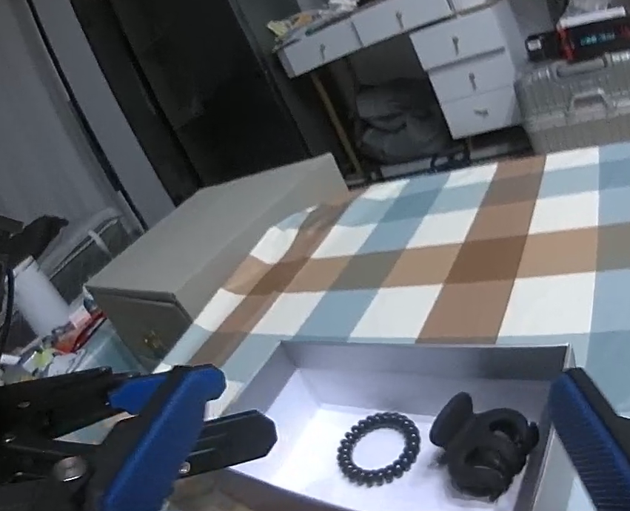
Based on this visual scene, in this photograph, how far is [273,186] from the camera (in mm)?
716

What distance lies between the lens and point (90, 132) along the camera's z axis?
9.828 ft

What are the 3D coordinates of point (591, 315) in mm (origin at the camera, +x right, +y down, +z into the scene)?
(177, 40, 255)

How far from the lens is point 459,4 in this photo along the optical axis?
4.574 ft

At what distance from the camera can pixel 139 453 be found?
81 millimetres

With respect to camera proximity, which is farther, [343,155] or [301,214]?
[343,155]

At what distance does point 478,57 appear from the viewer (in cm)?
146.7

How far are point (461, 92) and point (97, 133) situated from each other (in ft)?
8.463

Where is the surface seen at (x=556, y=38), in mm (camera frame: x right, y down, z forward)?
(761, -709, 1208)

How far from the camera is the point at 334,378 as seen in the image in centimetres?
28.3

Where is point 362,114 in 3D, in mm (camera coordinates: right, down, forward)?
(205, -641, 1997)

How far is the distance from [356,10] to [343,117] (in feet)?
2.059

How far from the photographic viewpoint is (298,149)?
2118 mm

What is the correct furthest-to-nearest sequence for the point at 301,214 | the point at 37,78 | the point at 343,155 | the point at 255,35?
the point at 37,78, the point at 343,155, the point at 255,35, the point at 301,214

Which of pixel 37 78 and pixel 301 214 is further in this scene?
pixel 37 78

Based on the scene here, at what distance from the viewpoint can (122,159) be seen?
9.877 feet

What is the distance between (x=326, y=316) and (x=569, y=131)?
46.44 inches

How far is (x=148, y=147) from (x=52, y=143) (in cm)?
93.4

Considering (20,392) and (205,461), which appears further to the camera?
(20,392)

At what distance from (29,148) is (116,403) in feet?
11.471

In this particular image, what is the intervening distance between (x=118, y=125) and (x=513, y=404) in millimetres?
3156

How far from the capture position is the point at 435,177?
57.1 centimetres

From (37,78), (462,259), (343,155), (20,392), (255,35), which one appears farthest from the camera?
(37,78)
